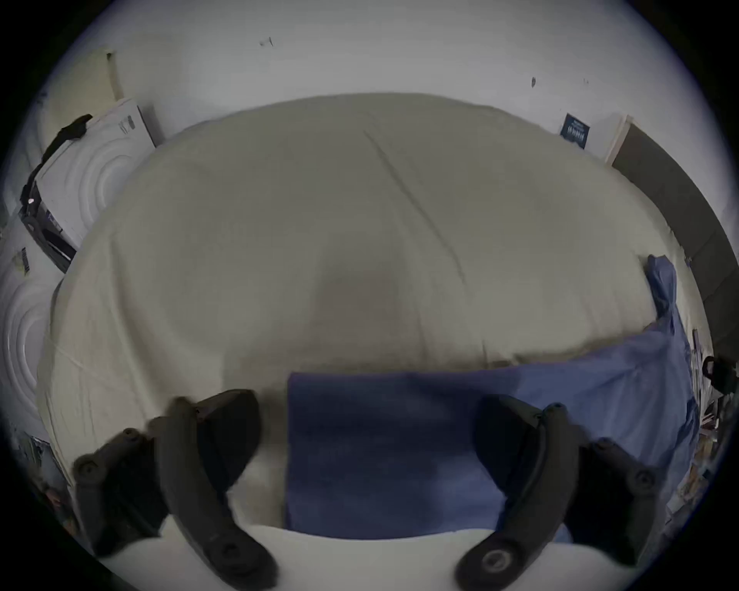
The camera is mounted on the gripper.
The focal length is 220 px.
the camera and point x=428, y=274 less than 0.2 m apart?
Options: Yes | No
Yes
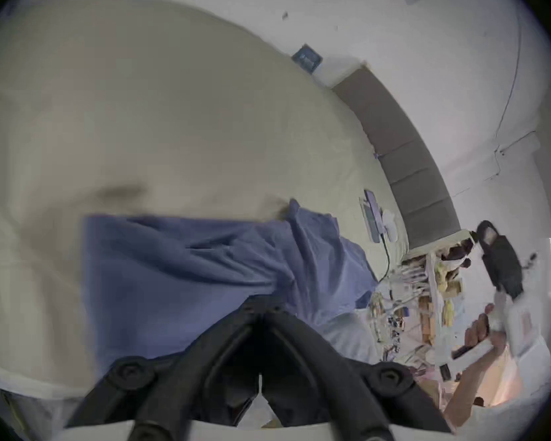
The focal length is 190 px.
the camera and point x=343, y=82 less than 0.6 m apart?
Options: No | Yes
No
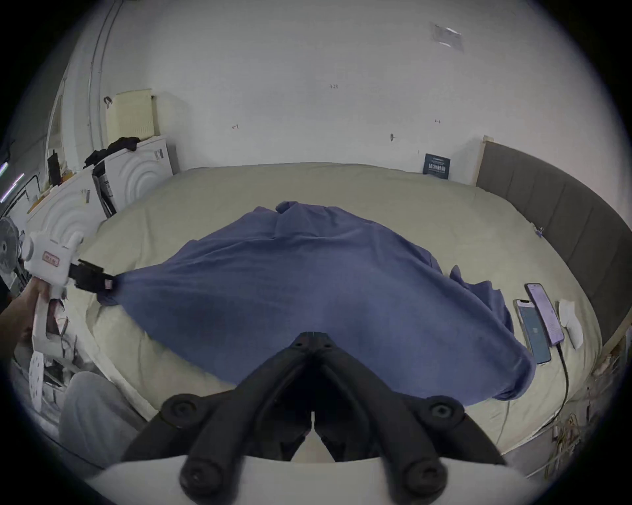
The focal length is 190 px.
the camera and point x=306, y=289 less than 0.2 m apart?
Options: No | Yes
No
